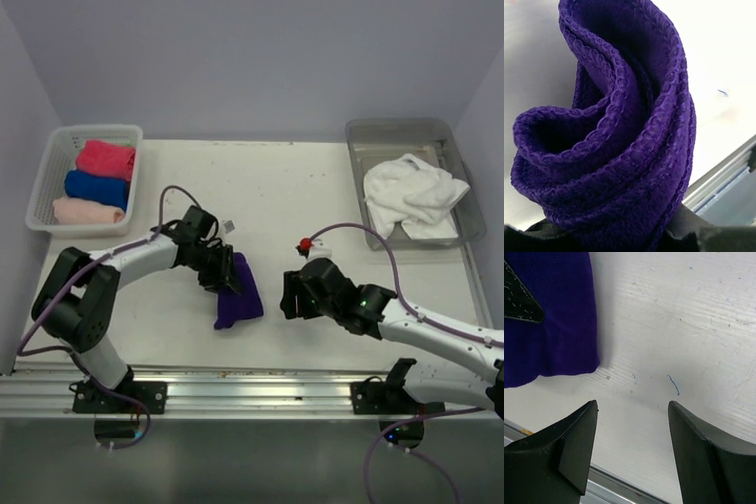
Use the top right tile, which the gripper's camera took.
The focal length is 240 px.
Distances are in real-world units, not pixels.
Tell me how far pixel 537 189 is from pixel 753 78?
0.273 meters

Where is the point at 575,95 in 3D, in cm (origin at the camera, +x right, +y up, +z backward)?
(-2.5, 1.4, -11.2)

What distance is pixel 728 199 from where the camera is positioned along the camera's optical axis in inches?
18.41

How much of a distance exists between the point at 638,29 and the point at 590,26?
0.021 meters

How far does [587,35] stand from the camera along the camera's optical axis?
0.288ft

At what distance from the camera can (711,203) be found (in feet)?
1.348

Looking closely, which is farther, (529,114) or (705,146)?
(705,146)

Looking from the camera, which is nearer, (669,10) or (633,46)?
(633,46)

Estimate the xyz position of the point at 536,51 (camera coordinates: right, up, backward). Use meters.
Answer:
(-0.045, 0.036, -0.120)

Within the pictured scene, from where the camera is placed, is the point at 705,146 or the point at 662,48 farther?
the point at 705,146

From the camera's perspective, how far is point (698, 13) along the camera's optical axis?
16.9 centimetres

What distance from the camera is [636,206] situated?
68 millimetres

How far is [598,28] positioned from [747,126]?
0.298 metres

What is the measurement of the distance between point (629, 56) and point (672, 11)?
0.242ft

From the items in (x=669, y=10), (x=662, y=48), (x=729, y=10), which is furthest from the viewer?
(x=729, y=10)

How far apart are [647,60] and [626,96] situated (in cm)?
3.0

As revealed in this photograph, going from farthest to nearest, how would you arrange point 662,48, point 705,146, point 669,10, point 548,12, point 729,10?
1. point 705,146
2. point 729,10
3. point 669,10
4. point 548,12
5. point 662,48

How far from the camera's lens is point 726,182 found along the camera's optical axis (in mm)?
401

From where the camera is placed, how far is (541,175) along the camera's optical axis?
0.081 metres

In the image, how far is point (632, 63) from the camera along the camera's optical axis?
4.02 inches

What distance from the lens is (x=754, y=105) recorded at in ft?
1.031

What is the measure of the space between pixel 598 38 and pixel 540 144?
0.137 feet

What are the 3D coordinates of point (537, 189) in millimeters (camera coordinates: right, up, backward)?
(-28, -20, -74)
